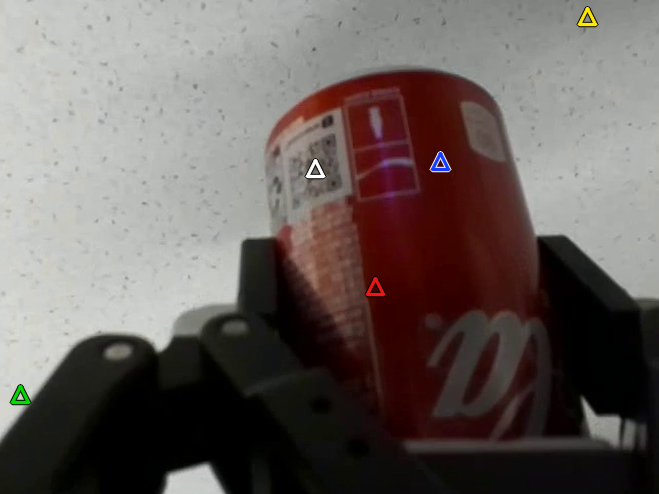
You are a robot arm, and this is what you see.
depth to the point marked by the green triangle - 433 mm
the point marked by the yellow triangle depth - 331 mm
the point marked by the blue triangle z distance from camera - 148 mm
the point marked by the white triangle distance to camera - 154 mm
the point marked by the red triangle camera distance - 141 mm
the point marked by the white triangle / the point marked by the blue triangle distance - 25 mm
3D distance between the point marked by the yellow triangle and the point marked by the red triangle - 244 mm
